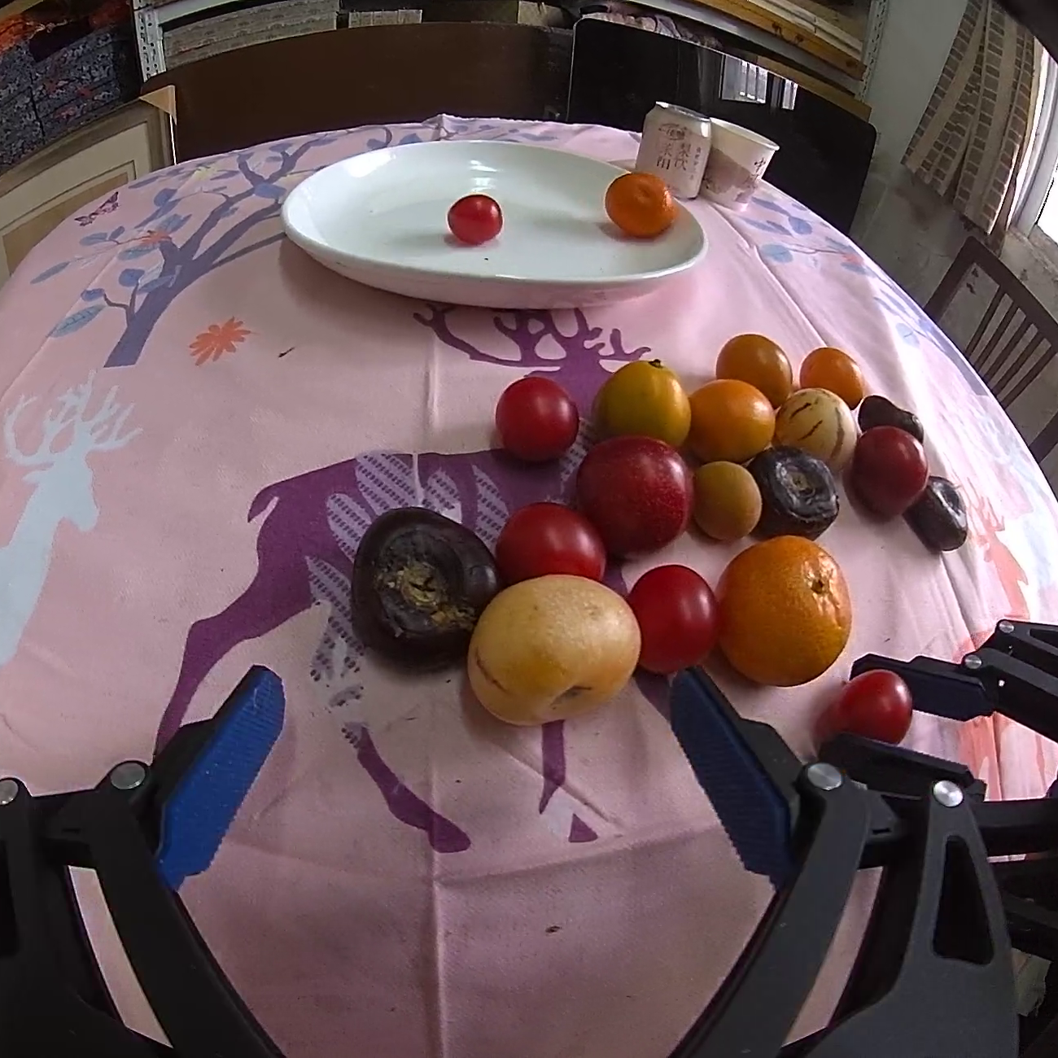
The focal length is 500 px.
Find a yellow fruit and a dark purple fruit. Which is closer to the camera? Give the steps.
Yellow fruit: at (553, 648), depth ≈ 10.6 cm
Dark purple fruit: at (422, 587), depth ≈ 13.4 cm
Compare the depths: 10.6 < 13.4
Closer: yellow fruit
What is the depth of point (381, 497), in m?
0.17
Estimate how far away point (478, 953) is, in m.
0.10
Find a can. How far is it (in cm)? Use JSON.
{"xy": [676, 159], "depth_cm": 32.5}
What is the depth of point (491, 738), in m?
0.13
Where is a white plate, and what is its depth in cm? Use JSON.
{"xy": [402, 265], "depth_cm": 18.4}
